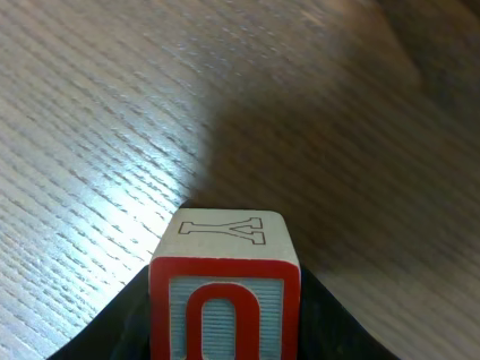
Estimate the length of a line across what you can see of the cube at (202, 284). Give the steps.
Actual size ~ 2.9 cm
Opposite edges: (150, 284), (299, 284)
Apparent size = 299 - 150 = 149 px
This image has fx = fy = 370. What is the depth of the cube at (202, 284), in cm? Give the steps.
Depth = focal length * actual size / apparent size = 370 * 2.9 / 149 = 7.2 cm
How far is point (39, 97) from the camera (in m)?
0.10
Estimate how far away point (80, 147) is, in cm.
10.4
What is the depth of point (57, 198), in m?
0.11
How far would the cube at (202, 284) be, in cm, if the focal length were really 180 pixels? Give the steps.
Depth = focal length * actual size / apparent size = 180 * 2.9 / 149 = 3.5 cm
